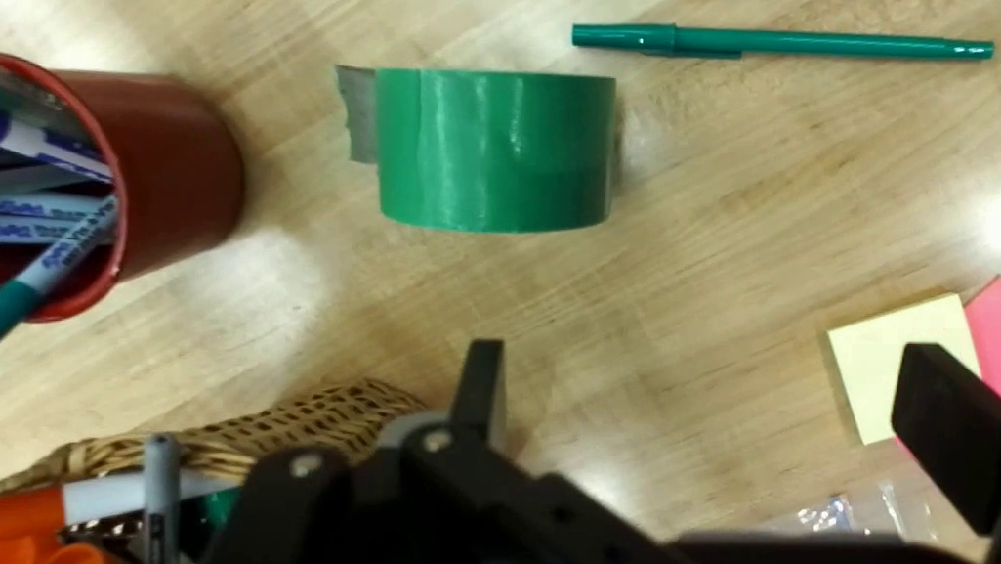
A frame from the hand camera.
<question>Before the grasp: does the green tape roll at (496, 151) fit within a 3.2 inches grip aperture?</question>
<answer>Yes.</answer>
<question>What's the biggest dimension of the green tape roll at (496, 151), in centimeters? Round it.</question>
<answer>Around 10 centimeters.</answer>
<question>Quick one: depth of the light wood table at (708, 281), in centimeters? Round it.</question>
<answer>Around 30 centimeters.</answer>
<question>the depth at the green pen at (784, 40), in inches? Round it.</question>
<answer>Around 10 inches.</answer>
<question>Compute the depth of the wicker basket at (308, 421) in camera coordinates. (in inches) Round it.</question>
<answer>Around 11 inches.</answer>
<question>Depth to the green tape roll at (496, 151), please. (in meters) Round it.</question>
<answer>Around 0.21 meters.</answer>
